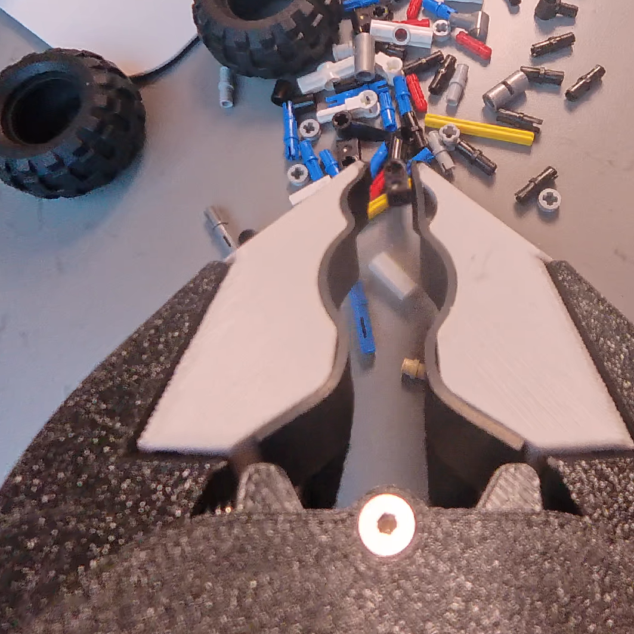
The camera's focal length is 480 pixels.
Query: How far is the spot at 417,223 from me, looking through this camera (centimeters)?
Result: about 12.1 centimeters
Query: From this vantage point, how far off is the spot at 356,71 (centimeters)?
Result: about 16.1 centimeters
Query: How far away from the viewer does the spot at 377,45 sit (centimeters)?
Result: about 16.7 centimeters
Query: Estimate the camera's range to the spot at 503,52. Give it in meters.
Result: about 0.159 meters
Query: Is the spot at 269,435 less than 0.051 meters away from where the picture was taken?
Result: no
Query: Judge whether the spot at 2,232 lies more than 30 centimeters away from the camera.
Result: no
